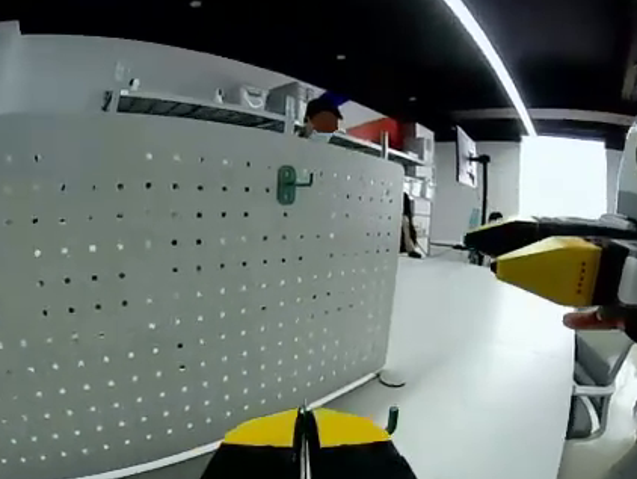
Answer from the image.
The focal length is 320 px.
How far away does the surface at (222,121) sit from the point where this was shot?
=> 274.2 cm
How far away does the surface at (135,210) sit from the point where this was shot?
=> 24.1 cm
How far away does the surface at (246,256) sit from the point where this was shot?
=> 32.7 cm
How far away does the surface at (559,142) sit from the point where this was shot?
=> 408.9 cm
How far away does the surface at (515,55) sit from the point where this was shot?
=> 266.2 cm
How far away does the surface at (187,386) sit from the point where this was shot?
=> 29.0 cm
